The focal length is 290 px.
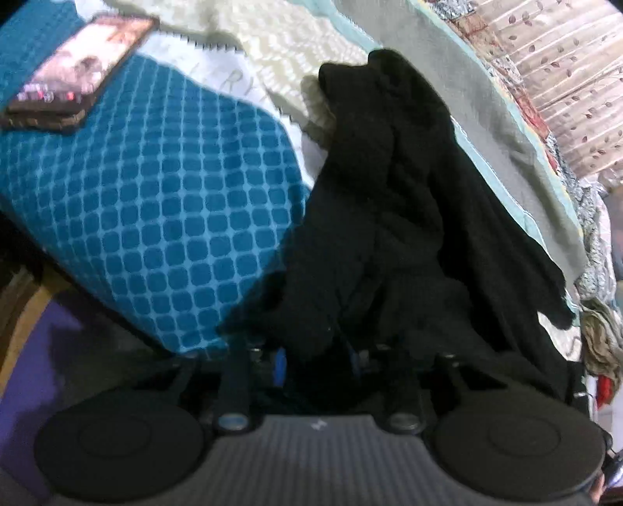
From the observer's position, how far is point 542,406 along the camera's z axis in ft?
0.172

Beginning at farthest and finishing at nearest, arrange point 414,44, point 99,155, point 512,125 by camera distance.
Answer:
point 512,125 → point 414,44 → point 99,155

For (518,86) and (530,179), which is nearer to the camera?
(530,179)

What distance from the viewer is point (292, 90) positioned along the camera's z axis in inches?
8.39

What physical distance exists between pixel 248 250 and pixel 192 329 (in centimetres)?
4.9

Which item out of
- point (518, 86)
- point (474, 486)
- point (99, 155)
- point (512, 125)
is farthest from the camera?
point (518, 86)

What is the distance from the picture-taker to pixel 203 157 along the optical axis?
0.145 m

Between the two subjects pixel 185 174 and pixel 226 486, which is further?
pixel 185 174

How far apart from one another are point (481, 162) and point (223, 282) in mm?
524

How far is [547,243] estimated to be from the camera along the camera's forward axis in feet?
1.912

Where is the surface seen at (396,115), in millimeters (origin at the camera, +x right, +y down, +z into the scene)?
(64, -126, 208)

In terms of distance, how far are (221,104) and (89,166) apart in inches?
3.72

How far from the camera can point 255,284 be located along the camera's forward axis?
0.474 feet

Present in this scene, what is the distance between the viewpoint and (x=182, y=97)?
0.152 m

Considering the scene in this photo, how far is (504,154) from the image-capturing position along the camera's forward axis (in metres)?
0.558

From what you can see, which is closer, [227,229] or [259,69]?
[227,229]

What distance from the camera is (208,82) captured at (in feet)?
0.545

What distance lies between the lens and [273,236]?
0.505ft

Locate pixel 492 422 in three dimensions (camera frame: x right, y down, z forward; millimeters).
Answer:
(41, 36, 52)

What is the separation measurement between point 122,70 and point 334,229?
198 mm

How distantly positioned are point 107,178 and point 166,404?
0.123 m

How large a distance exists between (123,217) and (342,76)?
0.199 m

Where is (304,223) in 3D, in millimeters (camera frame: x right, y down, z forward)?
(-8, -25, 163)
